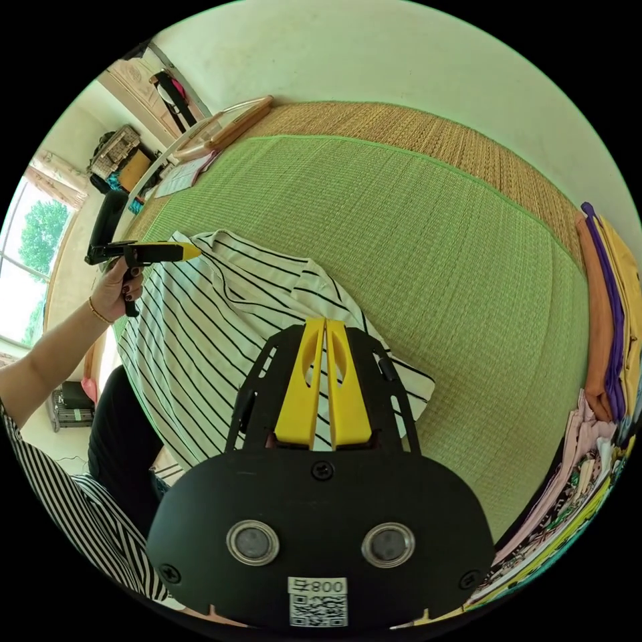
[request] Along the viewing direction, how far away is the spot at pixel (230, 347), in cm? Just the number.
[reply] 30.1
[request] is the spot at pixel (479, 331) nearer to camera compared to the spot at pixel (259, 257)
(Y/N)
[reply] Y.
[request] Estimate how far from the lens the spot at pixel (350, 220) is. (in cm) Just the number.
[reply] 30.9
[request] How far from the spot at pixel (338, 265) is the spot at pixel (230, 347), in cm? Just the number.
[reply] 23.3
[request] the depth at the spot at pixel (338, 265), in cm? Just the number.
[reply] 30.0
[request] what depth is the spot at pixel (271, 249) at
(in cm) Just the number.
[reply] 33.5
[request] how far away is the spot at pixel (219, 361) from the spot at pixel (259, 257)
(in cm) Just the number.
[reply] 20.6
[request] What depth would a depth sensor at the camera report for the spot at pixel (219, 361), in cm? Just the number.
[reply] 30.0
